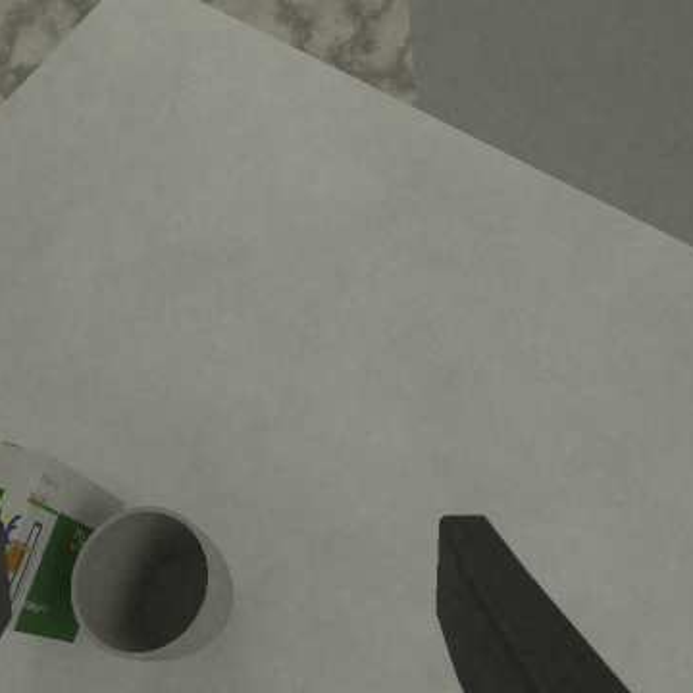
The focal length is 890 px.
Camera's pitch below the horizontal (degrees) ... 66°
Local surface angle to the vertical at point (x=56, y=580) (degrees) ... 0°
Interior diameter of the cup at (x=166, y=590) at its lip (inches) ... 1.8in
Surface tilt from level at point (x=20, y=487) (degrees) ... 1°
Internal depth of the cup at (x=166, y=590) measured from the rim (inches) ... 2.1in
